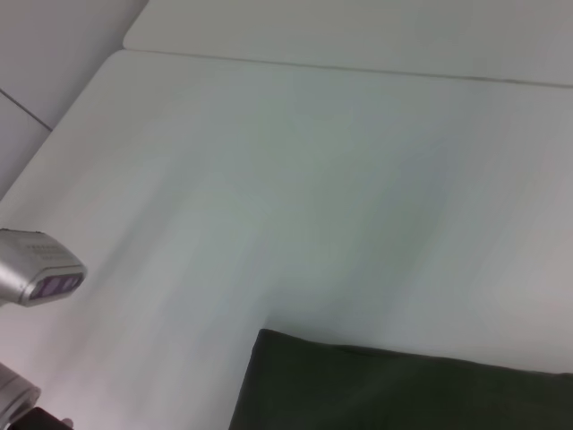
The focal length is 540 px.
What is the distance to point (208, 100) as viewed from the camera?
2.108 feet

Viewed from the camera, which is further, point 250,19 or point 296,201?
point 250,19

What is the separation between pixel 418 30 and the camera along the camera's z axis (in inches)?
20.66

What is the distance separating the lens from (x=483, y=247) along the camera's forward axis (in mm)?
380

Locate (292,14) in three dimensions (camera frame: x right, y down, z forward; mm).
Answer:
(0, -240, 645)

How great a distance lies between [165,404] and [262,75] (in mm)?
362

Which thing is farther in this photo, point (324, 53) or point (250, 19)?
point (250, 19)

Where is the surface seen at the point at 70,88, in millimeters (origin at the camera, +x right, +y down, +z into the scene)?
(-335, -196, 829)

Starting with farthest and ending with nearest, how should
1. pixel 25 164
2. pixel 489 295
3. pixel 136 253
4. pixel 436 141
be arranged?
1. pixel 25 164
2. pixel 136 253
3. pixel 436 141
4. pixel 489 295

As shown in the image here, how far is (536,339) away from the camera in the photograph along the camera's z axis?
33.3 centimetres

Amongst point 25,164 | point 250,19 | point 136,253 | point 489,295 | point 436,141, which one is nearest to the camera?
point 489,295

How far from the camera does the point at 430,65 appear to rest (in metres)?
0.493

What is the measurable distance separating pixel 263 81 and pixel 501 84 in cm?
26.4

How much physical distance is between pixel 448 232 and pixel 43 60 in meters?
0.657

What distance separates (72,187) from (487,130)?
51.3 centimetres

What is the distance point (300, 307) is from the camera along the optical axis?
0.427m

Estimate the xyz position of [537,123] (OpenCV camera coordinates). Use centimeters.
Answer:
(18.4, -7.1, 41.0)

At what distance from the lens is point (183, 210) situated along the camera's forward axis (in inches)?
22.22

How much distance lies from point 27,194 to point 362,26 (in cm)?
49.9

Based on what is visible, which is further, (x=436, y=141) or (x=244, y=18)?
(x=244, y=18)

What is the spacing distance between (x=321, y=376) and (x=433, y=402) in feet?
0.262

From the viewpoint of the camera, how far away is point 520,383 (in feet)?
1.064

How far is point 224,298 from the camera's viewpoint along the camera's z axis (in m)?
0.462
